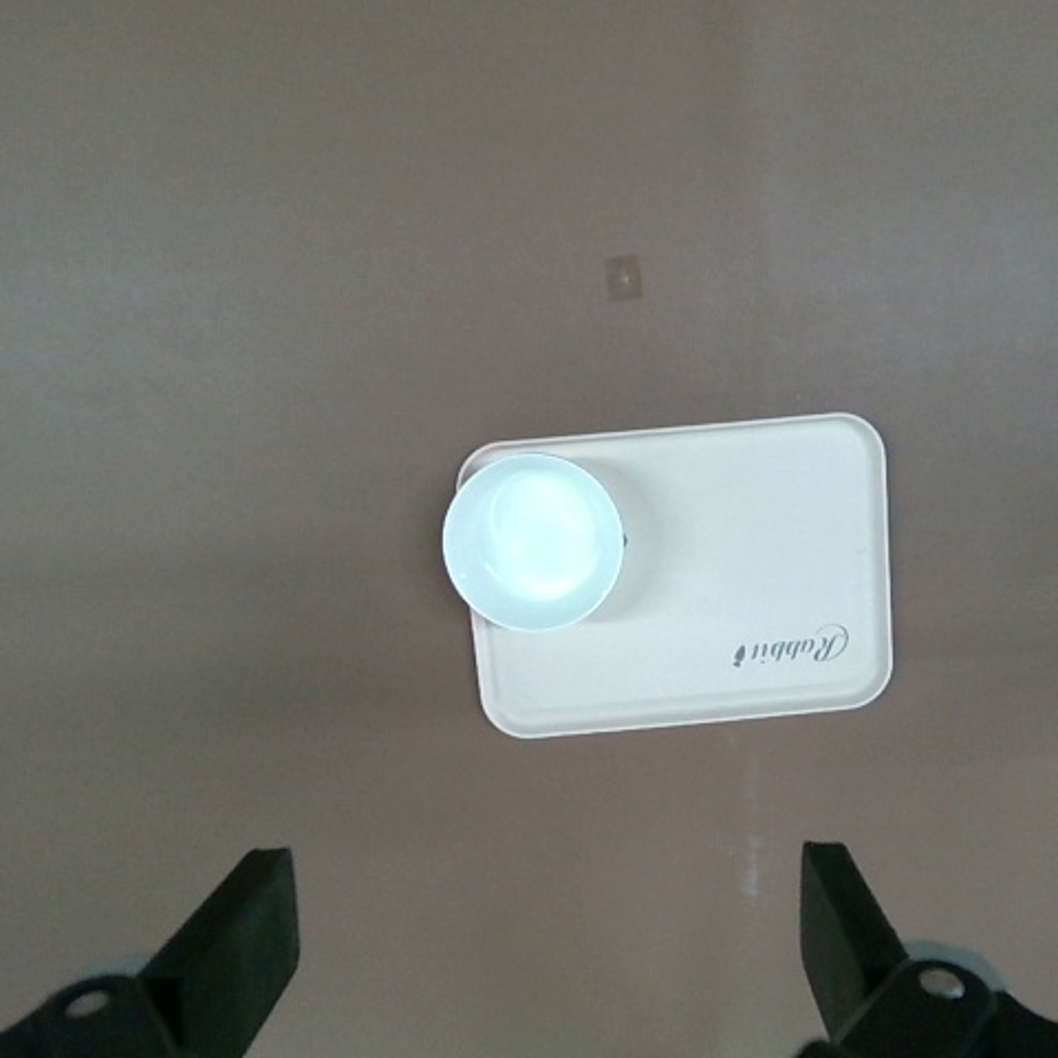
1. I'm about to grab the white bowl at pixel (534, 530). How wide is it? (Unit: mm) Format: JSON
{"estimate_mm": 119}
